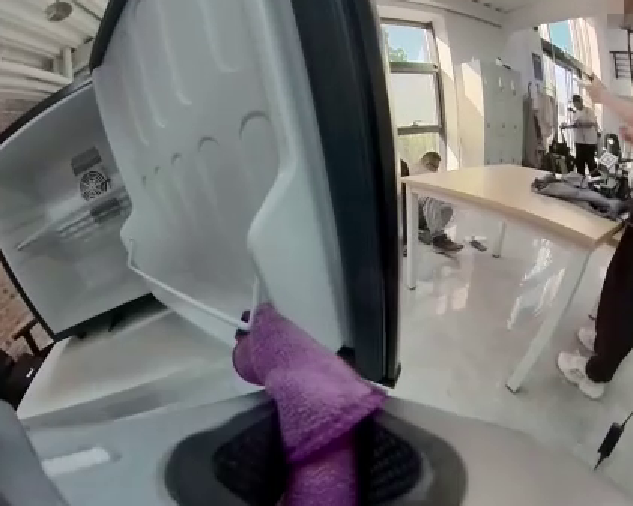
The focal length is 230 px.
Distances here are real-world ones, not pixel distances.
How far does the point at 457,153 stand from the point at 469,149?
21.7 cm

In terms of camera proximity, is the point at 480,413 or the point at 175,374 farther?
the point at 480,413

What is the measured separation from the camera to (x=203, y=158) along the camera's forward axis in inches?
6.74

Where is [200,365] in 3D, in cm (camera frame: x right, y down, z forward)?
(-16.3, 15.3, 27.4)

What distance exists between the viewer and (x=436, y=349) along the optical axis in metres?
0.95

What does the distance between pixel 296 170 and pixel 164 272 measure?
296mm

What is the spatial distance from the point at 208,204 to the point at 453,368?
1.09 m

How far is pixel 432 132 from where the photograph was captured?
2.76m

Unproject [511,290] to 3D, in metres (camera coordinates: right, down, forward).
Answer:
(1.236, 0.205, 1.165)

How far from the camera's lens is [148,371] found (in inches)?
10.57

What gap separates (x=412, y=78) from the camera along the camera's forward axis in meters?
2.44

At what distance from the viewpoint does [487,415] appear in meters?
0.60

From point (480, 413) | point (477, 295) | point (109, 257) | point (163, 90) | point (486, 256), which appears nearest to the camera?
point (163, 90)

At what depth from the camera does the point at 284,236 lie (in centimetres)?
10.9

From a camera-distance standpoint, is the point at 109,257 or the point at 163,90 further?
the point at 109,257

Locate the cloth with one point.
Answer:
[292, 377]

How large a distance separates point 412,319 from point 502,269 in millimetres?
874

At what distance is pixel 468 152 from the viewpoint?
7.954ft
